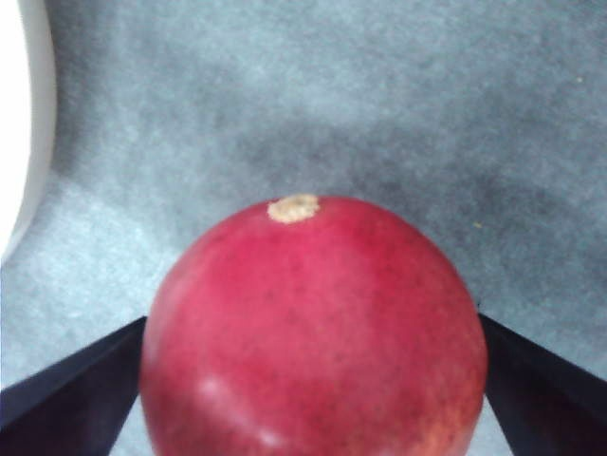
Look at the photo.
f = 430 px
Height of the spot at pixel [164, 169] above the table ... 0.0 inches
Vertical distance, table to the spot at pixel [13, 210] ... 1.0 inches
